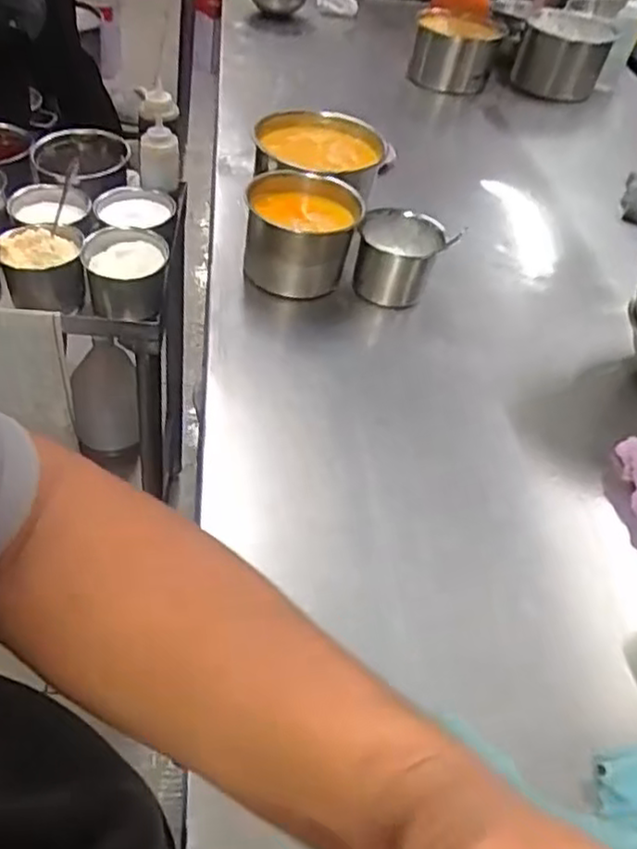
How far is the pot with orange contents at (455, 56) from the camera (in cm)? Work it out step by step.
Edges: (416, 20), (504, 36)
Actual size ≈ 19.7 cm
Size in the image = √((504 − 416)² + (36 − 20)²) = 89 px
Focal length ≈ 700 px
Depth = focal length × actual size ÷ size in the image = 700 × 19.7 ÷ 89 = 154.9 cm
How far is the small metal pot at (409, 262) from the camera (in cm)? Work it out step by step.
Edges: (420, 212), (378, 306)
Actual size ≈ 13.9 cm
Size in the image = √((420 − 378)² + (306 − 212)²) = 103 px
Depth = focal length × actual size ÷ size in the image = 700 × 13.9 ÷ 103 = 94.5 cm
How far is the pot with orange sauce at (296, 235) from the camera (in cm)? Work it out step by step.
Edges: (303, 172), (303, 300)
Actual size ≈ 17.4 cm
Size in the image = 300 − 172 = 128 px
Depth = focal length × actual size ÷ size in the image = 700 × 17.4 ÷ 128 = 95.2 cm
